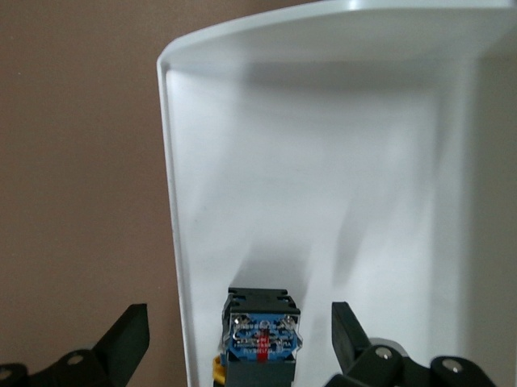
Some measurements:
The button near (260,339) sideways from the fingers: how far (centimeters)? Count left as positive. -1.1
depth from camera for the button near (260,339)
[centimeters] 14.3
